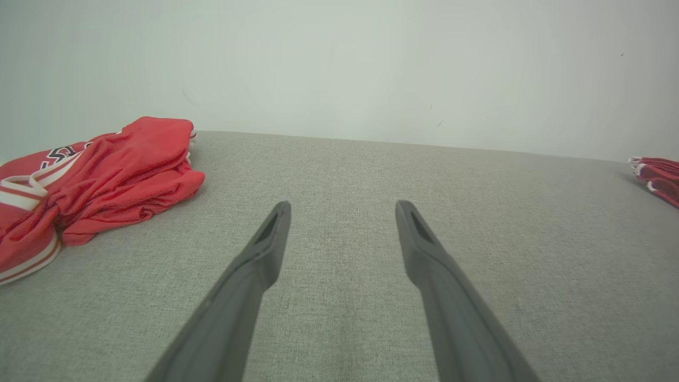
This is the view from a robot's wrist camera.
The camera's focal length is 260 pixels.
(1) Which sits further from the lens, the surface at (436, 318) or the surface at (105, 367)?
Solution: Probably the surface at (105, 367).
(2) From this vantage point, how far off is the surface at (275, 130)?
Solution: About 0.616 metres.
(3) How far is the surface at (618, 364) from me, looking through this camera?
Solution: About 0.170 metres from the camera.
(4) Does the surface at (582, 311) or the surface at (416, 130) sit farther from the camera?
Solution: The more distant is the surface at (416, 130).
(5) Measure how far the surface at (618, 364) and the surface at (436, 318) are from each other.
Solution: I get 0.219 metres.
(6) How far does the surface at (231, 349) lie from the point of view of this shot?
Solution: Looks like 0.060 metres.
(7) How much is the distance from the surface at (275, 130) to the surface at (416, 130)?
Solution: Close to 0.342 metres.
